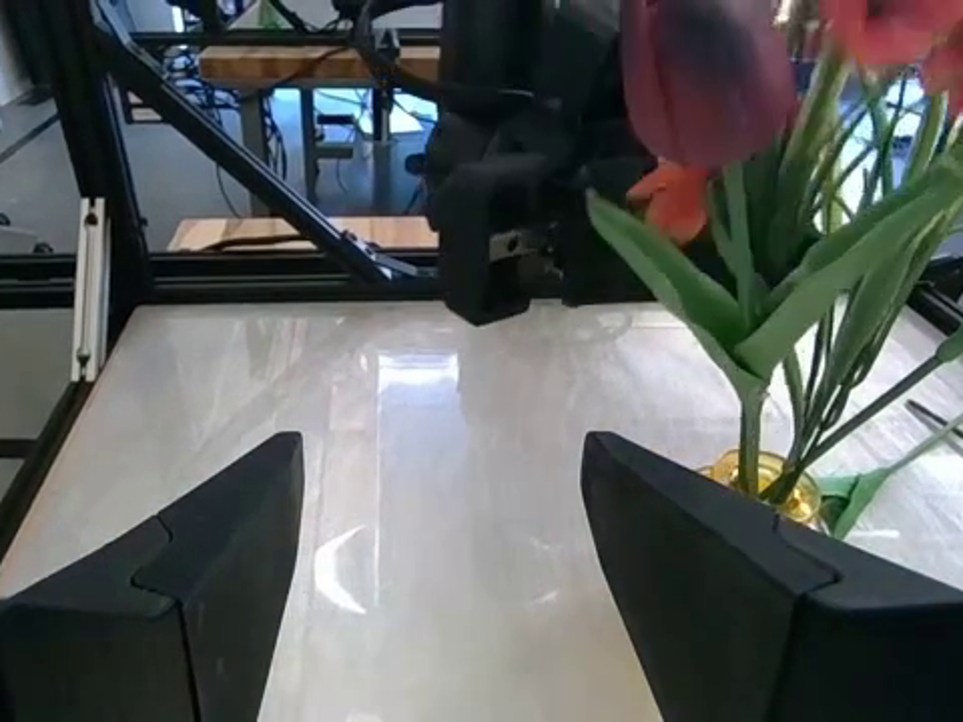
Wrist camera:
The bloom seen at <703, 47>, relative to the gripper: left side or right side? right
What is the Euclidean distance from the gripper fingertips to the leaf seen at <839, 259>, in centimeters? 13.4 cm
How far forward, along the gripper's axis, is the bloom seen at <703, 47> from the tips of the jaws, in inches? 2.0 in
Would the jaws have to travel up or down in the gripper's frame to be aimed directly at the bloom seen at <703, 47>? up
